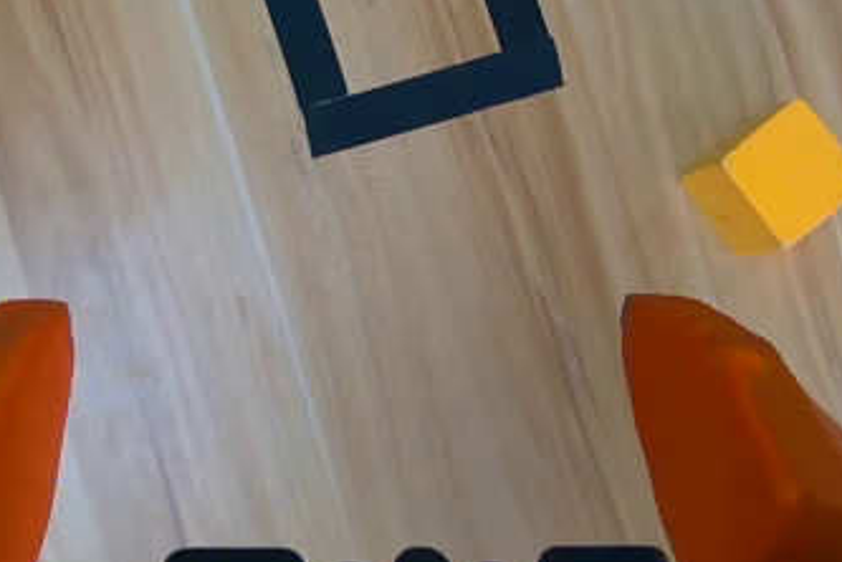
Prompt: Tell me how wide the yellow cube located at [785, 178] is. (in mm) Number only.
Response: 50

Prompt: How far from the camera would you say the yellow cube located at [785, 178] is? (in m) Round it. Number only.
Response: 0.35

